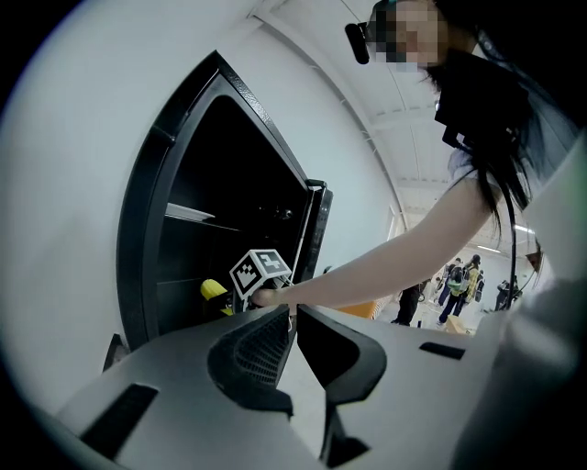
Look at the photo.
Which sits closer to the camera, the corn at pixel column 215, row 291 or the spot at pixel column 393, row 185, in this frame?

corn at pixel column 215, row 291

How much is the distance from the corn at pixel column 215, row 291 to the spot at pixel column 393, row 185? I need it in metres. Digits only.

3.63

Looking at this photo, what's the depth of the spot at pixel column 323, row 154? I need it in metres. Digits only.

1.28

